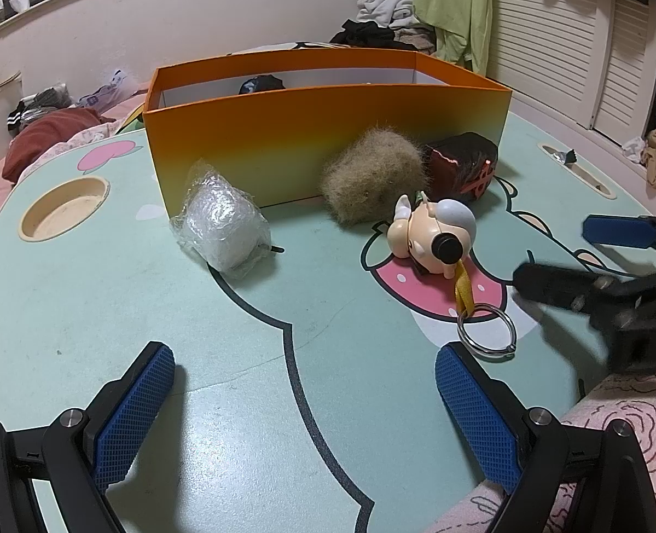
Query: what's the real distance the point at (475, 516) to the point at (208, 1)
Result: 1.540 m
Query: In this picture, how far from the camera is the point at (434, 211)?
Result: 0.136 m
Query: How much is the distance from the point at (170, 519) to the point at (434, 211)?
Result: 0.150 m
Query: For this image, determine the depth of the point at (170, 519).
Result: 0.073 m
Query: Depth reading at the point at (360, 57)?
Result: 0.257 m
Query: the point at (475, 354) vs the point at (208, 1), which is further away
Result: The point at (208, 1)
Query: Ranking the point at (175, 9) and the point at (475, 516) by distance from the camera, which comes out farther?
Result: The point at (175, 9)
